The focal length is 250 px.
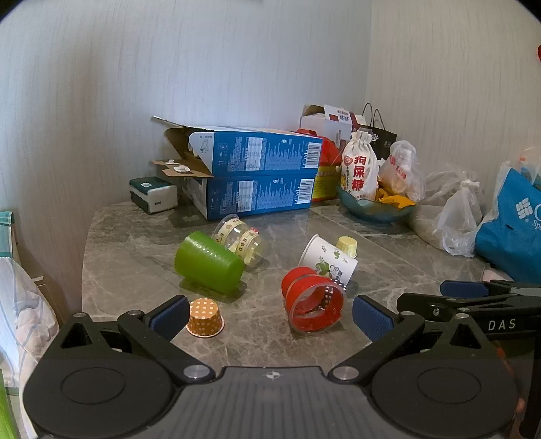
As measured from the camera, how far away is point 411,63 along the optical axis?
0.772 m

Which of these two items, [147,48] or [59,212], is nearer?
[147,48]

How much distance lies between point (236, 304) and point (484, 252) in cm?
67.1

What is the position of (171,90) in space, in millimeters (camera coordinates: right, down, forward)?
(-286, -434, 598)

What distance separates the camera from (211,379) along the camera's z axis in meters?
0.059

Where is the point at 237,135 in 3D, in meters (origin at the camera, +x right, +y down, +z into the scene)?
(-0.070, -0.224, 0.509)

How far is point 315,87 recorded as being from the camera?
2.855 feet

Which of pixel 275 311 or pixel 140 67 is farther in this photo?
pixel 140 67

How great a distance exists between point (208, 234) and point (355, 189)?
0.391 meters

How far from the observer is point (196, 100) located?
2.158 feet

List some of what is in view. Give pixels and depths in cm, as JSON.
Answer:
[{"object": "grey marble table", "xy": [142, 267], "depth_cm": 39.2}, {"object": "green cup", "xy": [208, 267], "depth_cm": 33.8}]

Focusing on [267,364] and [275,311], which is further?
[275,311]

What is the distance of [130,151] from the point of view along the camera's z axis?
0.612 m

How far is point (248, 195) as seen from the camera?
0.602 meters

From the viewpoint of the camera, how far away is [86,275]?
345mm

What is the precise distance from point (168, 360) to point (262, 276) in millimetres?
352

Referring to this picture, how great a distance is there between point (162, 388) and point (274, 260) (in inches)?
16.09

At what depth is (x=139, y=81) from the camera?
53.1 centimetres
